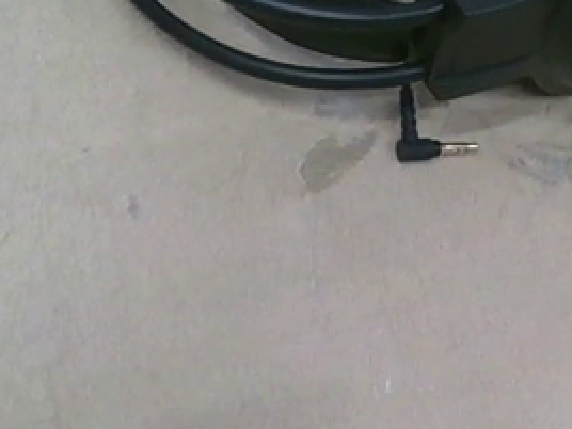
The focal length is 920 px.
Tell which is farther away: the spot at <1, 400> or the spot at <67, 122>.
spot at <67, 122>
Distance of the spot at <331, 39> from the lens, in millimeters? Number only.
283
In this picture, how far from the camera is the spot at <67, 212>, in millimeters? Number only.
273
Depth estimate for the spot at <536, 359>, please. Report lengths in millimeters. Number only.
279
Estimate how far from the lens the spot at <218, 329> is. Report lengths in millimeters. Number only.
265
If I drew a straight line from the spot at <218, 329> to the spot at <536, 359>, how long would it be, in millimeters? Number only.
99
